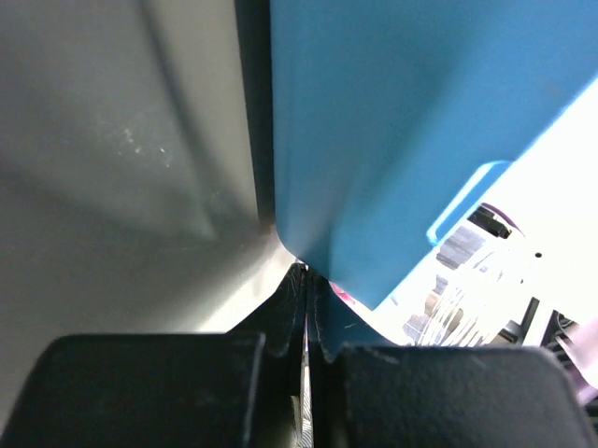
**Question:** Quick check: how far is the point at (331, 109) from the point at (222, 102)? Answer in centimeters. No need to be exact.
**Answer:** 2 centimeters

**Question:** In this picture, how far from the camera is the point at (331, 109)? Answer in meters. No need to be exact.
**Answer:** 0.06 meters

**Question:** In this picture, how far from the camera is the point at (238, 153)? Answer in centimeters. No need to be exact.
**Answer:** 8 centimeters

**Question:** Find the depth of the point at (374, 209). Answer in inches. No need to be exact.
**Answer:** 3 inches

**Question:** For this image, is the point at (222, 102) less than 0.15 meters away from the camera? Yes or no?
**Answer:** Yes

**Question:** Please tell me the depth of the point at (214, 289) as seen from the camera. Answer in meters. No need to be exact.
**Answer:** 0.11 meters

